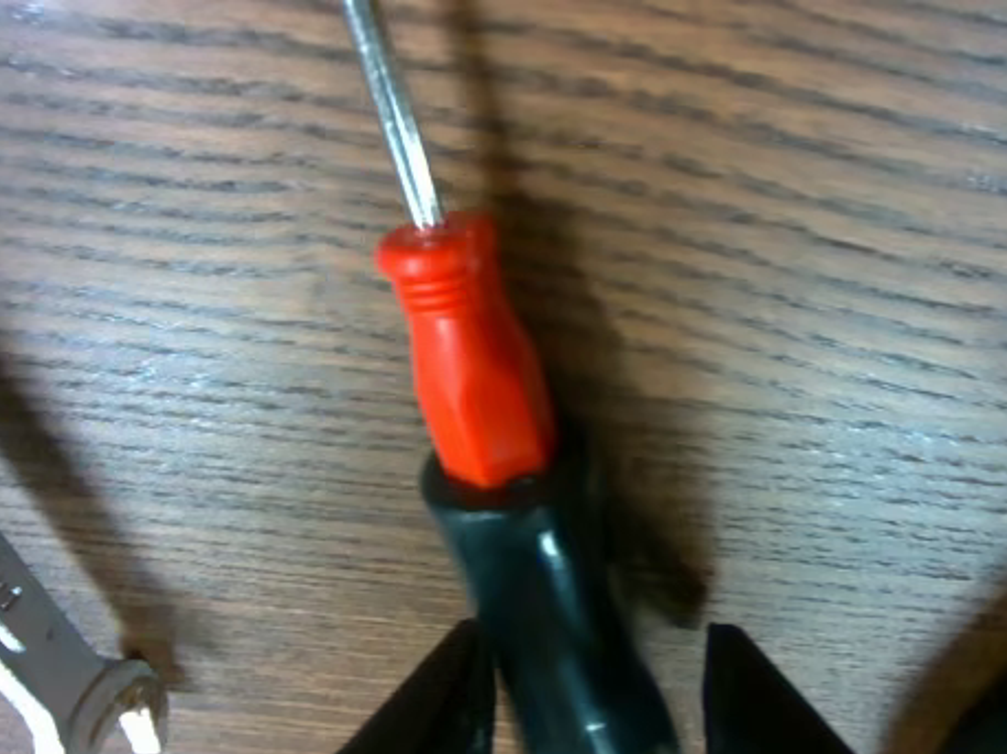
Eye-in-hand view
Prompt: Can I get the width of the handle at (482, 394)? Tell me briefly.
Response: The true width of the handle at (482, 394) is 0.4 in.

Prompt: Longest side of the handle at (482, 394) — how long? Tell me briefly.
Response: Tip to tip, the handle at (482, 394) measures about 1.0 in.

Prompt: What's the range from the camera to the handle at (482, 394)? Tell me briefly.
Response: Seen from the camera, the handle at (482, 394) lies at a depth of 2.6 in.

